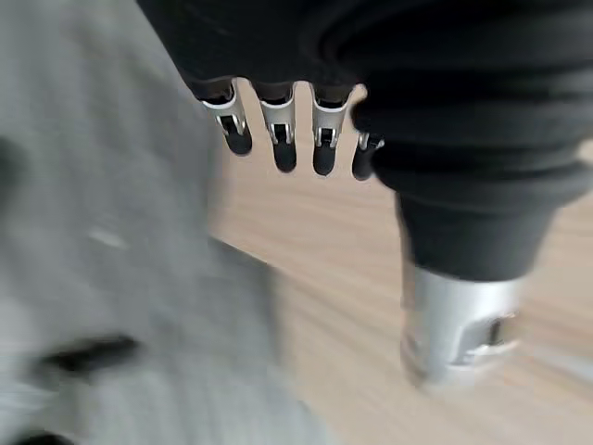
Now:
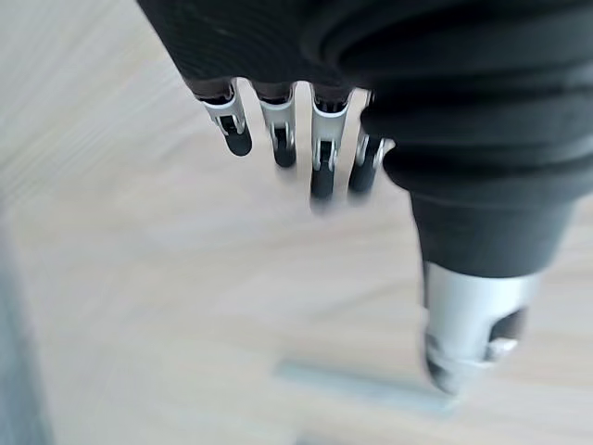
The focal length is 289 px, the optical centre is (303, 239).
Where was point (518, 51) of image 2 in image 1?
on the gripper
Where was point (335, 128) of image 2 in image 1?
moved
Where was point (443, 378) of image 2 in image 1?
on the gripper
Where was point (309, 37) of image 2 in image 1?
on the gripper
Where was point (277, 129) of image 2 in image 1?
on the gripper
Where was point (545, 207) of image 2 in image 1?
on the gripper
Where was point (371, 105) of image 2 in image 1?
on the gripper
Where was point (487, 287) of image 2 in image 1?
on the gripper
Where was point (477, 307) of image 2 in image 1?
on the gripper
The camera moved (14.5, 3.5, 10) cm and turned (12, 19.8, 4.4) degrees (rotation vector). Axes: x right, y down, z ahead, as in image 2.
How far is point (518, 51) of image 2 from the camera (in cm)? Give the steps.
In image 1: it moves with the camera, so can't triangulate
Depth ≈ 4.0 cm
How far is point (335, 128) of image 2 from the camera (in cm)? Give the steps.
In image 1: it moved, so can't triangulate
Depth ≈ 14.6 cm
